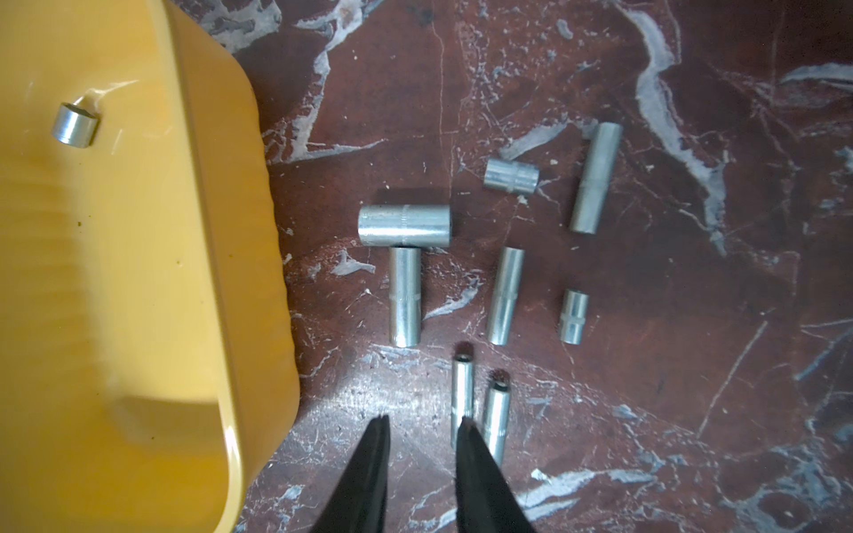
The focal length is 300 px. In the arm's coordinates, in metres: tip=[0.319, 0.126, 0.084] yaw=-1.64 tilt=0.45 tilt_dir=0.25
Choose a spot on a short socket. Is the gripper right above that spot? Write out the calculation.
Short socket: at (511, 176)
Where the gripper would land: (441, 354)
Gap right in the picture ≈ 0.034 m
Gap up in the picture ≈ 0.087 m
Picture right, in the arm's axes = (cos(yaw), sin(yaw)) = (cos(-1.64), sin(-1.64)) = (-0.069, -0.998)
Picture up, in the arm's axes = (-sin(yaw), cos(yaw)) = (0.998, -0.069)
Move = gap right * picture right + gap up * picture up = 0.034 * (-0.069, -0.998) + 0.087 * (0.998, -0.069) = (0.084, -0.040) m
Target = tip + move = (0.319, 0.126) + (0.084, -0.040) = (0.403, 0.086) m
Distance to move = sqrt(0.084^2 + (-0.040)^2) = 0.093 m
Lined up (within 0.02 m)? 0.093 >= 0.02, so no
